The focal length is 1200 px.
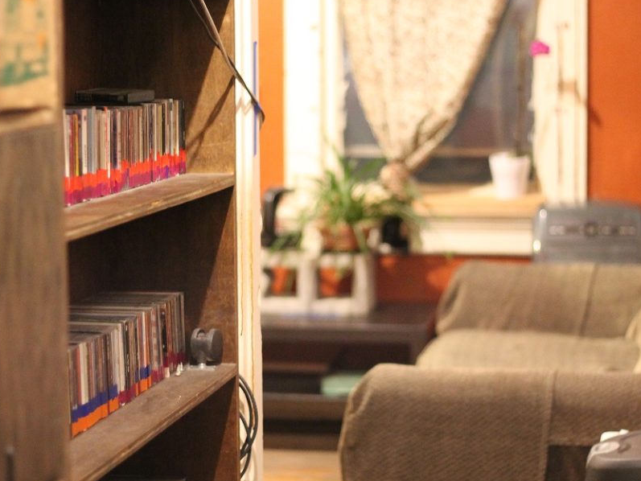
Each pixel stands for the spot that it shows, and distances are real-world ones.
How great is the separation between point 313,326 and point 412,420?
1.49 meters

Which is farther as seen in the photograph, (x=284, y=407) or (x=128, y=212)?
(x=284, y=407)

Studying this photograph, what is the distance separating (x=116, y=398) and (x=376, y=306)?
8.99 ft

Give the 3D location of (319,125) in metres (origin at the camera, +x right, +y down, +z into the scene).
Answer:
(0.00, -0.46, 4.81)

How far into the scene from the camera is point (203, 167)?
90.0 inches

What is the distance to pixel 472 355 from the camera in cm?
383

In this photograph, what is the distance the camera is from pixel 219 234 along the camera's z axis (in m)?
2.27

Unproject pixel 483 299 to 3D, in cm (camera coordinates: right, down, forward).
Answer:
(57, 21, 422)

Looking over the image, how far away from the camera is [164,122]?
7.24 ft

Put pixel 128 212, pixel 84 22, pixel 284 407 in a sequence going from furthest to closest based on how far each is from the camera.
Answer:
pixel 284 407
pixel 84 22
pixel 128 212

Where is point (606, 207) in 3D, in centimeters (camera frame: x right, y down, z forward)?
(103, -12, 434)

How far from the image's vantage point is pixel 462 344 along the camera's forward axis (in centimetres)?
396

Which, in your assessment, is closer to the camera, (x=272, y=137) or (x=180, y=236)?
(x=180, y=236)

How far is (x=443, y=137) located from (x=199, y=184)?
9.30ft

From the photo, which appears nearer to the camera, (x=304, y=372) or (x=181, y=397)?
(x=181, y=397)

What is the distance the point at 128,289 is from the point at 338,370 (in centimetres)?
256

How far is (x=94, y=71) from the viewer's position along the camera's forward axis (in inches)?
89.1

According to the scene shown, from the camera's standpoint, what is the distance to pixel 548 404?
2.81 metres

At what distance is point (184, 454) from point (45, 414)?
949 millimetres

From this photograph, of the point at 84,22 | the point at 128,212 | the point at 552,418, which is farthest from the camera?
the point at 552,418

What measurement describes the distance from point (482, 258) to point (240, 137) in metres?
2.65

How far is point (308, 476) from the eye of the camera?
13.8 ft

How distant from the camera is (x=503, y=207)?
470 centimetres
